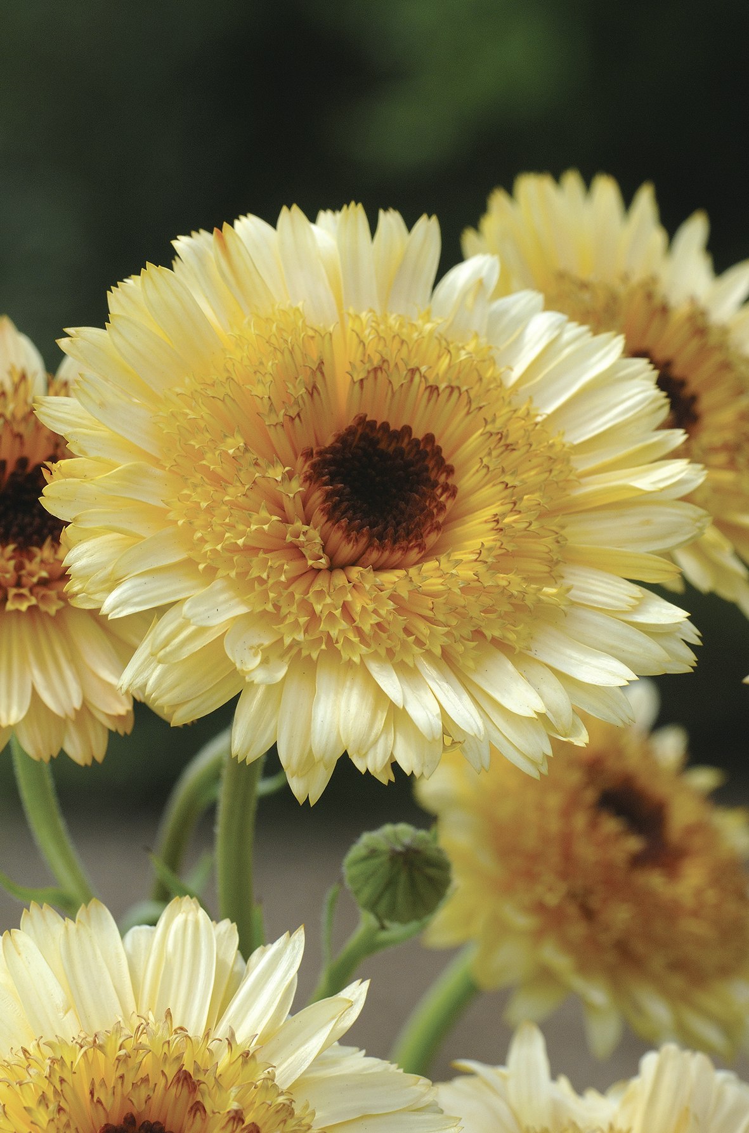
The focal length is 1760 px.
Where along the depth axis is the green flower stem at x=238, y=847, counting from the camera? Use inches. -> 7.4 inches
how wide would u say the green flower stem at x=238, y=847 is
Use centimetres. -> 0.4 centimetres
